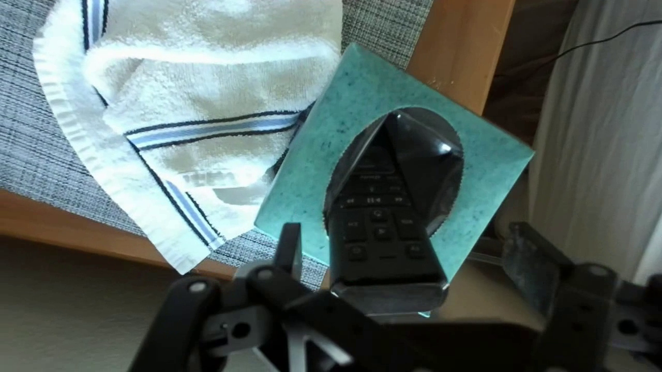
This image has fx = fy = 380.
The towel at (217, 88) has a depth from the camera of 11.4 in.
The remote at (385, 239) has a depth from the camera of 6.9 in.
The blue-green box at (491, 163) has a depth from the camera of 7.8 in.
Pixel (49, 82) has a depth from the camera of 11.1 in.
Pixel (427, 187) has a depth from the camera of 8.2 in.
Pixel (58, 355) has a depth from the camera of 12.2 in.
